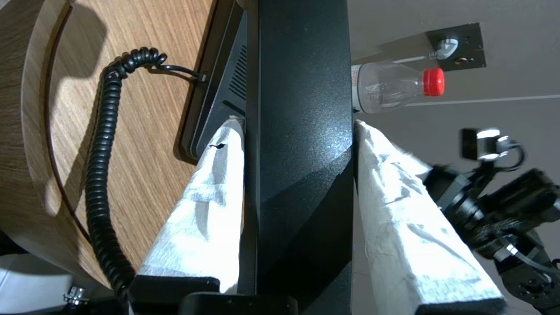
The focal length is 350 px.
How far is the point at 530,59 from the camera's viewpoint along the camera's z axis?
820 mm

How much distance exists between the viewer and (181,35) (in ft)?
1.177

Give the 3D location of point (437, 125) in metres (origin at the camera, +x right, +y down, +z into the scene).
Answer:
(0.430, -0.087, 0.974)

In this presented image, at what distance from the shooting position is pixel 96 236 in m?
0.257

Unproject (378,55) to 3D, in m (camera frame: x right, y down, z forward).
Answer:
(0.237, -0.245, 0.846)

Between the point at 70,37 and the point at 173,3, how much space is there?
0.118 m

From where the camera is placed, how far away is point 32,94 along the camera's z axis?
0.808 feet

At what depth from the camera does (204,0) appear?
37.7 centimetres

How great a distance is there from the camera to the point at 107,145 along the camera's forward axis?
0.910 ft

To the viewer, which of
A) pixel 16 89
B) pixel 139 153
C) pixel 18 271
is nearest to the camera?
pixel 16 89

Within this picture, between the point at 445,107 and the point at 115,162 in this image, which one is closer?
the point at 115,162

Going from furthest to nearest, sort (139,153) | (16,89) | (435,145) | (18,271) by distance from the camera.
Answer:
(435,145) > (18,271) > (139,153) > (16,89)

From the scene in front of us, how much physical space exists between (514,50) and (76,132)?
889 millimetres

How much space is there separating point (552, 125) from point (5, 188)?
3.358 ft

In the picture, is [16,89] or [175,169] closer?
[16,89]

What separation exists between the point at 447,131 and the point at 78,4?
913mm

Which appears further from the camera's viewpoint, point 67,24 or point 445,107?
point 445,107

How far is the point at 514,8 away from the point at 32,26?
29.55 inches

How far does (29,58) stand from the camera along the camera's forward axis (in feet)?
0.797

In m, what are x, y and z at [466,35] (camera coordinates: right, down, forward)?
(0.389, -0.253, 0.739)

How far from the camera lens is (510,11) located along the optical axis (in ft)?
2.173

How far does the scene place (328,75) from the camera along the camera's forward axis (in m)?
0.111

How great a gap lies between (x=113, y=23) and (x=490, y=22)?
0.700 metres
